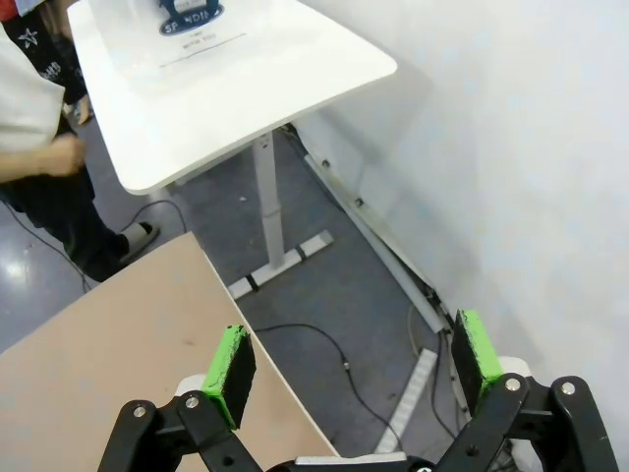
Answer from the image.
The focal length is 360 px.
<question>Am I right that the spot at <526, 417> is closer to the camera than the spot at <359, 362>, or not?</question>
<answer>yes</answer>
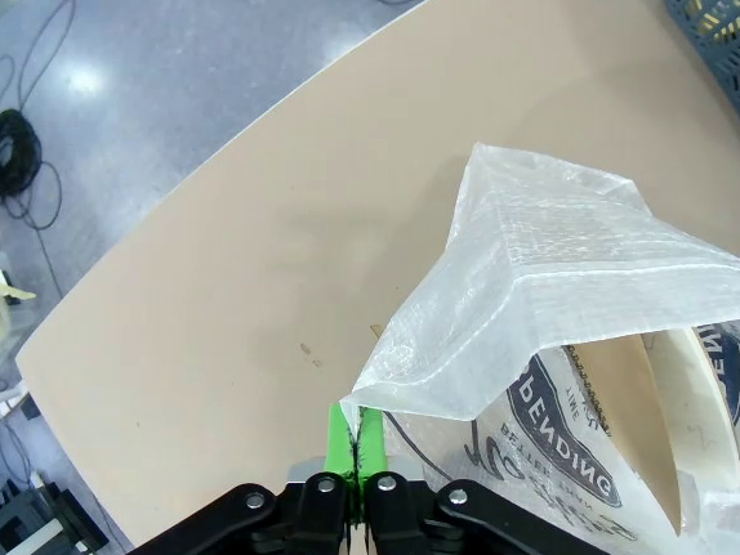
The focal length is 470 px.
<question>Am I right that the spot at <393, 157> is closer to the camera than the spot at <89, 131>, or not?</question>
<answer>yes</answer>
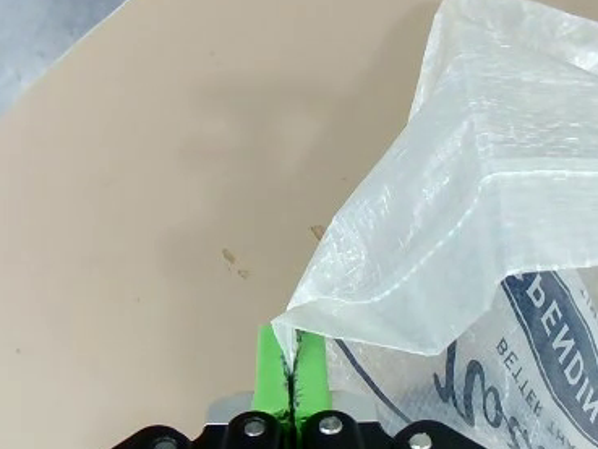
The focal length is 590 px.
<question>Am I right that the spot at <247, 4> is closer to the camera than the spot at <57, 274>, or not?</question>
<answer>yes</answer>
